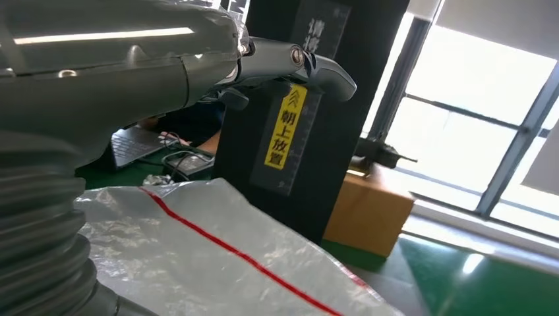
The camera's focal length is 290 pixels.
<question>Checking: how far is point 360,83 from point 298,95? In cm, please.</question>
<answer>6.6</answer>
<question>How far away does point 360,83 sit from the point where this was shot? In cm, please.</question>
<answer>29.8</answer>
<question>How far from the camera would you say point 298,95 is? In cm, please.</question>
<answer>30.6</answer>
